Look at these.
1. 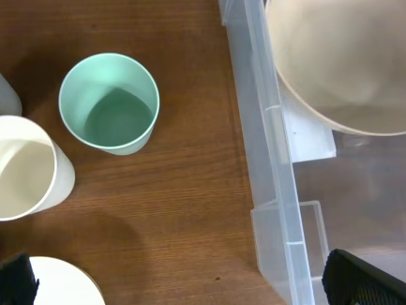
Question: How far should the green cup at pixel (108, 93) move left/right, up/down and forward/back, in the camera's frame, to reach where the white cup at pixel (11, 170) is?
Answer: left: 8.9 cm, down: 7.4 cm and back: 0.9 cm

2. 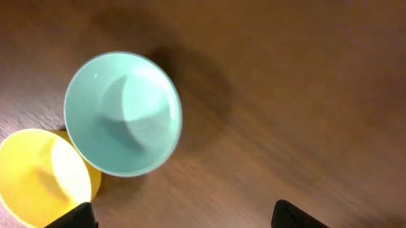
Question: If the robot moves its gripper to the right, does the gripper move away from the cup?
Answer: yes

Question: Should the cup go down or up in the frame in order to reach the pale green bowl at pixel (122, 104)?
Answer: up

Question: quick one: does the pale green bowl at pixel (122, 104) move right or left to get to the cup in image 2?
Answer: left

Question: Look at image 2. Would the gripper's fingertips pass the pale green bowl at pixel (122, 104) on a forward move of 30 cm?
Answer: yes

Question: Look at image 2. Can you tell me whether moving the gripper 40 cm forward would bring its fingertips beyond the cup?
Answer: yes

